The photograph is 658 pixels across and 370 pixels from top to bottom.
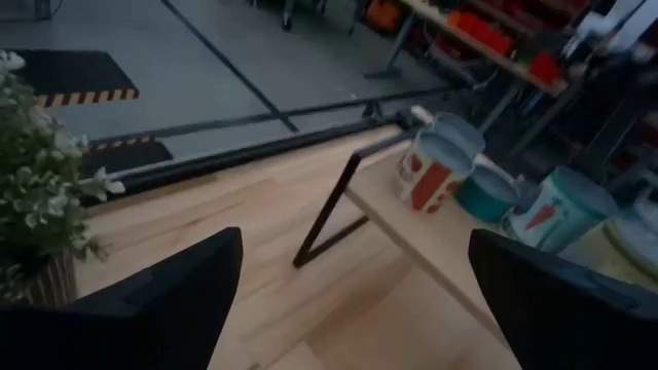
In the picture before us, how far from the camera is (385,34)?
15.552ft

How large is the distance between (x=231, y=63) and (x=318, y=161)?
2.31 m

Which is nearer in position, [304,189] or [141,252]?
[141,252]

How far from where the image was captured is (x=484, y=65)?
3.63m

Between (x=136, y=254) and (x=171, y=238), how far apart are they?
1.51 inches

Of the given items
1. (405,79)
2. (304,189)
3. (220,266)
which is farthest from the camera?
(405,79)

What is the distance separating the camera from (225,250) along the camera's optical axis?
0.09 m

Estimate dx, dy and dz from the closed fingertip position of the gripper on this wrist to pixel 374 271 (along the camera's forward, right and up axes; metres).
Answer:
(0.344, 0.049, -0.095)

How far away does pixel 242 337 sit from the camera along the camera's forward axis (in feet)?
1.07

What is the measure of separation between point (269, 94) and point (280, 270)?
2.23 metres

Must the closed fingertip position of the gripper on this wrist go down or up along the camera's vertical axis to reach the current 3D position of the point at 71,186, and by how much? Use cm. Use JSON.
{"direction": "up", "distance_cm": 2.0}

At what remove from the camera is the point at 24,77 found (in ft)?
5.23

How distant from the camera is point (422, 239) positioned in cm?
30.3

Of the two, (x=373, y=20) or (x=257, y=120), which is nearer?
(x=257, y=120)

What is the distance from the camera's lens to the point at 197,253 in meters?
0.08

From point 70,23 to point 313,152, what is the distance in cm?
242.7

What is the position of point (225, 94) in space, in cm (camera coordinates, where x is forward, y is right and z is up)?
(223.7, -71.2, 63.5)

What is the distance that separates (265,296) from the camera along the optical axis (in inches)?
14.50

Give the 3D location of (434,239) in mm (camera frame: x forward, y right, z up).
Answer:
(310, 96, -48)

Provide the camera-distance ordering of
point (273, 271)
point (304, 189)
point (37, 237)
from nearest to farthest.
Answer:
point (37, 237) → point (273, 271) → point (304, 189)

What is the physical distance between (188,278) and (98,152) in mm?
1736

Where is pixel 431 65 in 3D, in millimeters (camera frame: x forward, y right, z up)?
(4336, 1308, 1609)

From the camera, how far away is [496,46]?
8.912 ft

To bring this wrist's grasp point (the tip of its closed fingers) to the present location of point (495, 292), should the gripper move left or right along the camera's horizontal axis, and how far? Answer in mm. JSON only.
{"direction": "right", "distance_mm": 36}

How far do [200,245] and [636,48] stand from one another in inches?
21.36

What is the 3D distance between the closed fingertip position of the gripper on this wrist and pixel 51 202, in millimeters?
179

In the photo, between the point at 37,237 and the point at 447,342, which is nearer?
the point at 37,237
